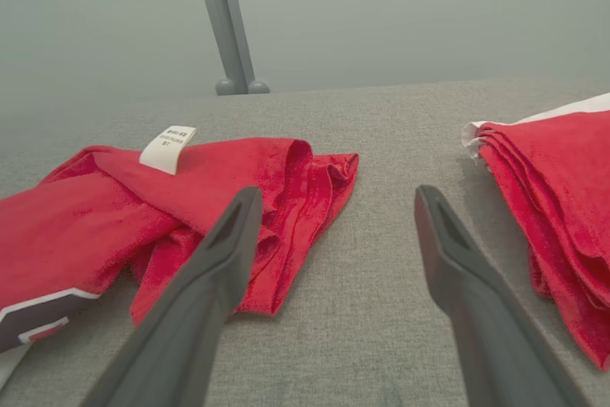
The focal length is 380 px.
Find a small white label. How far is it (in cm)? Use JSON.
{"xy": [163, 151], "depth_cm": 21.6}
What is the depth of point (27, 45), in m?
0.689
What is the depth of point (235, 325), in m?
0.189
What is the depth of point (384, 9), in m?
0.628
